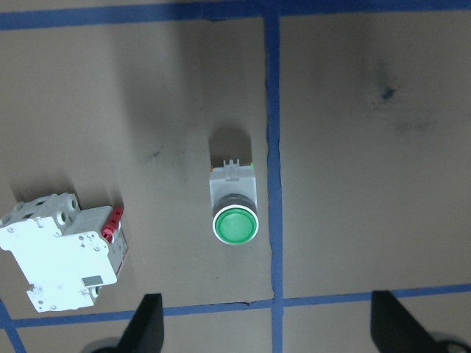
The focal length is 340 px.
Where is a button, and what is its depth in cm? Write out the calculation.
Location: (235, 209)
Opposite edges: (213, 225), (257, 225)
Span in the image = 257 - 213 = 44 px
True span ≈ 2.5 cm
Depth = focal length * true span / span in the image = 340 * 2.5 / 44 = 19.3 cm
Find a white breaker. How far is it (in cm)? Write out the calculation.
Location: (65, 249)
Opposite edges: (56, 193), (73, 309)
Span in the image = sqrt((73 - 56)^2 + (309 - 193)^2) = 117 px
True span ≈ 8.4 cm
Depth = focal length * true span / span in the image = 340 * 8.4 / 117 = 24.4 cm
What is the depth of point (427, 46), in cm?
21.9
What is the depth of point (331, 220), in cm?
26.8
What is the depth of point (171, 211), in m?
0.26
